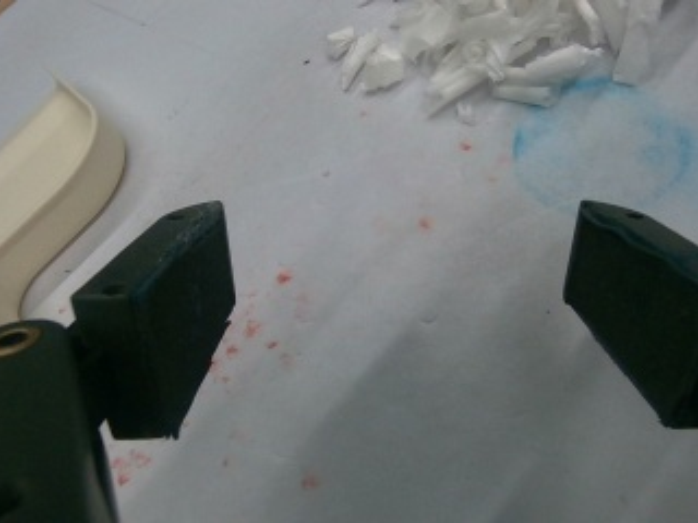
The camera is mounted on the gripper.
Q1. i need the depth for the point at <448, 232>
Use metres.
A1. 0.133m

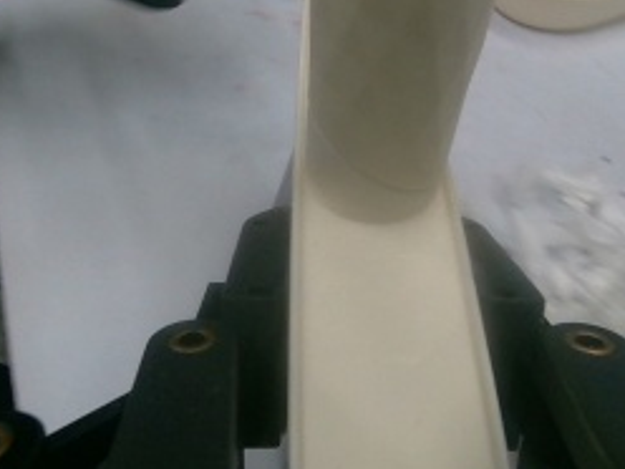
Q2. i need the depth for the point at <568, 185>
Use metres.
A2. 0.202m

